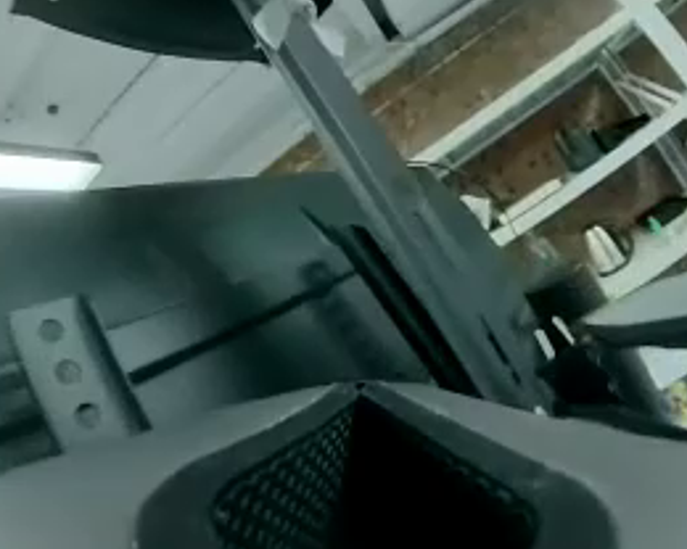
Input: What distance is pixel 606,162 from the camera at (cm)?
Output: Approximately 130 cm.
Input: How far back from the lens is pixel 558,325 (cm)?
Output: I'd say 26 cm.
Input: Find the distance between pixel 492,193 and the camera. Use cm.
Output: That's 207 cm.
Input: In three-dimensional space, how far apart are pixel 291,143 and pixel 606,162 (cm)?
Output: They're about 180 cm apart.
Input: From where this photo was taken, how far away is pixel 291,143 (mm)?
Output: Roughly 2432 mm from the viewpoint.
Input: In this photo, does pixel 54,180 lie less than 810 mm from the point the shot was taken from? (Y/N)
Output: N
